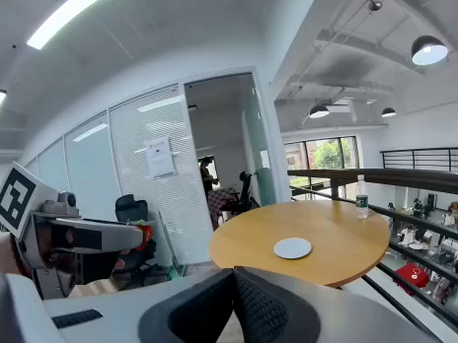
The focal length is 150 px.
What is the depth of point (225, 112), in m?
4.18
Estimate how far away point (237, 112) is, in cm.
420.5
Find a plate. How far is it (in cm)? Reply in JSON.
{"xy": [294, 249], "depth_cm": 55.6}
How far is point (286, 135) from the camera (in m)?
4.52
